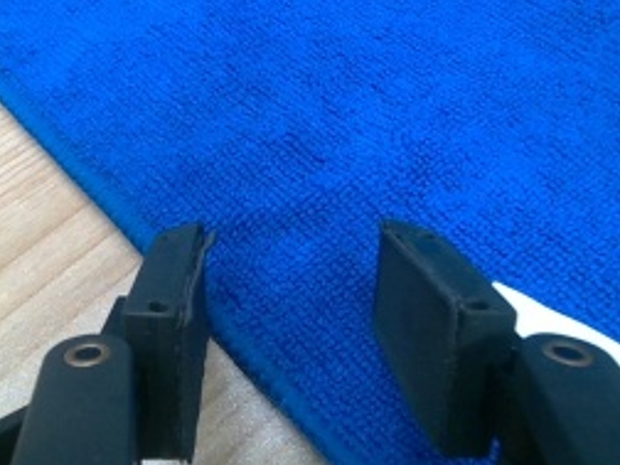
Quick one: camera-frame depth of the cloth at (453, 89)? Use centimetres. Roughly 14.0cm.
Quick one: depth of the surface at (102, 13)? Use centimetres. Roughly 14.7cm.
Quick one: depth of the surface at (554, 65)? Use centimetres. Roughly 13.7cm.
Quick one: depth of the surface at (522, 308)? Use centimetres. Roughly 9.9cm.
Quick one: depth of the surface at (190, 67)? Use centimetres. Roughly 14.0cm.
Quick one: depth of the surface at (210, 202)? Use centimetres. Roughly 12.3cm.
